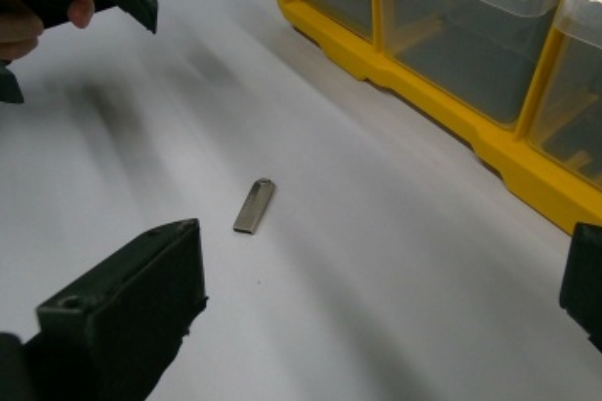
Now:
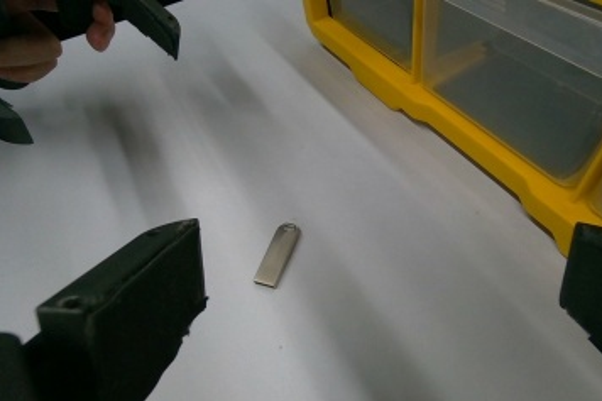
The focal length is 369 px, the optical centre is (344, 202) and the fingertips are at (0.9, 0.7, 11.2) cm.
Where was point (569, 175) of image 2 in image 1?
[512, 119]
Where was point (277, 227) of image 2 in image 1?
[253, 183]
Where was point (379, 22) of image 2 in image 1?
[343, 0]
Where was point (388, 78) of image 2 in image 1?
[352, 50]
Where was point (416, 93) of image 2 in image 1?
[379, 61]
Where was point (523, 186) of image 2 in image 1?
[473, 134]
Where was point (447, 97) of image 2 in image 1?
[406, 63]
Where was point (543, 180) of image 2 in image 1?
[489, 125]
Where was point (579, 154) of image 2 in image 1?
[518, 100]
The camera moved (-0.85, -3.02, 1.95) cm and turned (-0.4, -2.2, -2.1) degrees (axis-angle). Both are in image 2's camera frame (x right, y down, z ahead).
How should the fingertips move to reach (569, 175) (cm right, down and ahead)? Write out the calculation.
Same point in image 1: (512, 119)
Lens distortion: small
Corrected for the turn = (512, 119) rotated by (0.4, 2.2, 2.1) degrees = (533, 121)
Parallax in y = 121 - 175 = -54 px
Pixels from centre = 121 - 202 = -81 px
Depth = (focal length * move down - pixels from centre * move ahead) / parallax = (369 * (-3.02) - (-81) * 1.95) / (-54) = (-1114.38 - (-157.95)) / (-54) = -956.43 / (-54) = 17.7 cm
Right of the camera = (x - centre x) * depth / focal length = (569 - 344) * 17.7 / 369 = 10.8 cm
Down from the camera = (y - centre y) * depth / focal length = (175 - 202) * 17.7 / 369 = -1.3 cm
From the fingertips = (right, down, depth) - fingertips = (10.8, -1.3, 17.7) - (0.9, 0.7, 11.2) = (9.9, -2.0, 6.5) cm
Between the fingers? no
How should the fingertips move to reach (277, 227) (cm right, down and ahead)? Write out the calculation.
Same point in image 1: (253, 183)
Lens distortion: small
Corrected for the turn = (253, 183) rotated by (0.4, 2.2, 2.1) degrees = (269, 178)
Parallax in y = 178 - 227 = -49 px
Pixels from centre = 178 - 202 = -24 px
Depth = (focal length * move down - pixels from centre * move ahead) / parallax = (369 * (-3.02) - (-24) * 1.95) / (-49) = (-1114.38 - (-46.8)) / (-49) = -1067.58 / (-49) = 21.8 cm
Right of the camera = (x - centre x) * depth / focal length = (277 - 344) * 21.8 / 369 = -4.0 cm
Down from the camera = (y - centre y) * depth / focal length = (227 - 202) * 21.8 / 369 = 1.5 cm
From the fingertips = (right, down, depth) - fingertips = (-4.0, 1.5, 21.8) - (0.9, 0.7, 11.2) = (-4.9, 0.8, 10.6) cm
Between the fingers? no
